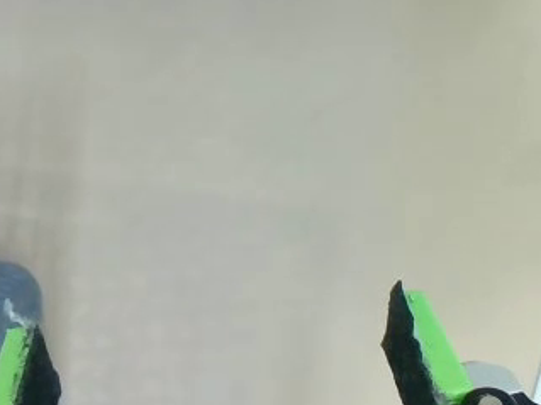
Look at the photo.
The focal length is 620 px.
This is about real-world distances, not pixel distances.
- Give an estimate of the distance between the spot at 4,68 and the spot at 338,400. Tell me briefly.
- Roughly 271 millimetres.
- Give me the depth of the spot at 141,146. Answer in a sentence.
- Its depth is about 319 millimetres.
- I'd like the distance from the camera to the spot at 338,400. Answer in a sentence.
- It's 358 millimetres away.
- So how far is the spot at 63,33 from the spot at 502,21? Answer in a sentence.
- They're about 249 millimetres apart.
